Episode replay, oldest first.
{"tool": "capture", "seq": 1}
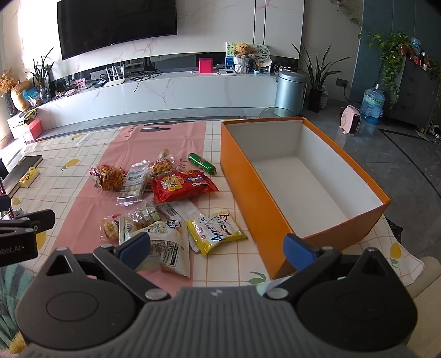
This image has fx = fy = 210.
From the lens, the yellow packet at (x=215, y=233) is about 32.5 centimetres away.
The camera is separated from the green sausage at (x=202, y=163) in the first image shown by 46.1 centimetres.
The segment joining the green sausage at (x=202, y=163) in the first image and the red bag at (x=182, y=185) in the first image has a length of 9.8 centimetres.
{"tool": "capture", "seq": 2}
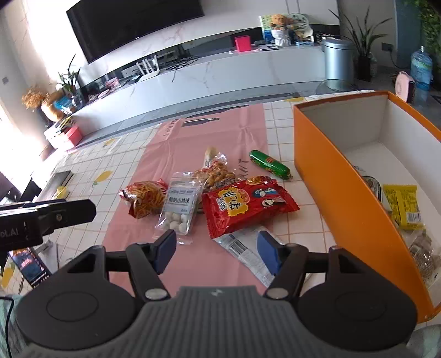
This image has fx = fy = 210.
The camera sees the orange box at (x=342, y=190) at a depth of 18.9 centimetres.
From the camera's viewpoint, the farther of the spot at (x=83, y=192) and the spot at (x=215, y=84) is the spot at (x=215, y=84).
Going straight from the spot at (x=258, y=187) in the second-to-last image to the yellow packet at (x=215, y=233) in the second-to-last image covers 10.3 centimetres.
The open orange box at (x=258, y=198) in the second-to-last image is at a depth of 28.9 centimetres.
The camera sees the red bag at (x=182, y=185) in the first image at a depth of 38.5 centimetres.
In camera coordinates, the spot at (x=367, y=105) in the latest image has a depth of 26.1 centimetres.
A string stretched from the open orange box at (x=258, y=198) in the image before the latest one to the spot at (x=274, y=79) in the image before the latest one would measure 169.4 centimetres.
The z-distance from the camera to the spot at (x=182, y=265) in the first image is 27.9 centimetres.
